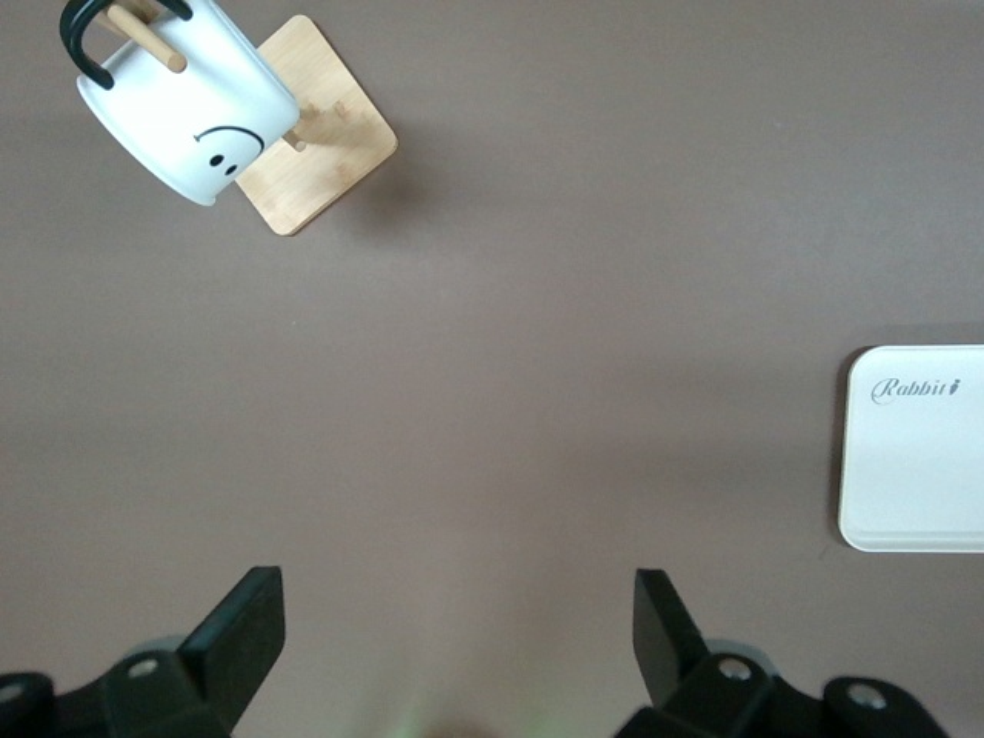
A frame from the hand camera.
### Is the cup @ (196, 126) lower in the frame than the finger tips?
no

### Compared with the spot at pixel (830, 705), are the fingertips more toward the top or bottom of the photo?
top

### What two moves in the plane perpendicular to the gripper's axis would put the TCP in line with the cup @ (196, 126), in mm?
153 millimeters left / 182 millimeters up

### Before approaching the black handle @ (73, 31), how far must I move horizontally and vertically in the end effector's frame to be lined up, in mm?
201 millimeters left / 221 millimeters up

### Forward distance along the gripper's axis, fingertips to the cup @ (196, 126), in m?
0.172 meters

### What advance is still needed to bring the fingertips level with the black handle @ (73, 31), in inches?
5.9 inches

